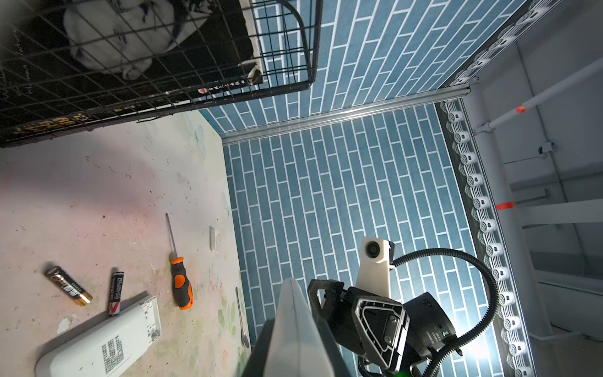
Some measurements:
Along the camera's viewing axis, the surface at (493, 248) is 74 cm out.
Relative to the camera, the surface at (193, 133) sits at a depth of 53 cm.
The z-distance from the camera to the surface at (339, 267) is 76 cm.
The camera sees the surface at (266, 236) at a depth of 79 cm.
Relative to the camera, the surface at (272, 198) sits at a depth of 80 cm.
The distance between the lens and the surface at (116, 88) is 13 cm.
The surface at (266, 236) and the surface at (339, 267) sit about 29 cm from each other.
